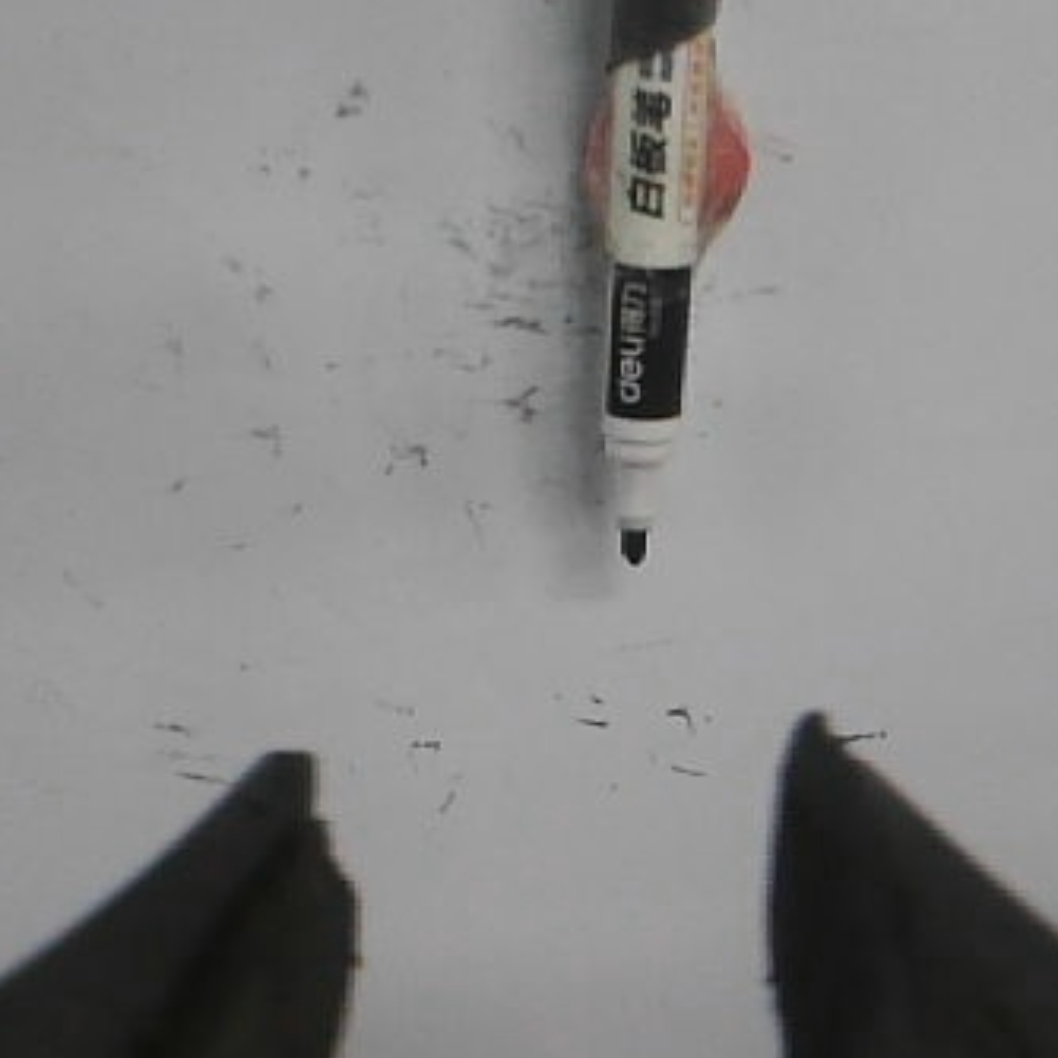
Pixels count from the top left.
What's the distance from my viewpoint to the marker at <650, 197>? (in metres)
0.249 metres
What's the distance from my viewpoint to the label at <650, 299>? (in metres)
0.255 metres
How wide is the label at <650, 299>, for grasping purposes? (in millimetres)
13 millimetres
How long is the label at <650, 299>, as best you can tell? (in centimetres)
2.6 centimetres
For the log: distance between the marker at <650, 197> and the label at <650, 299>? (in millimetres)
17 millimetres
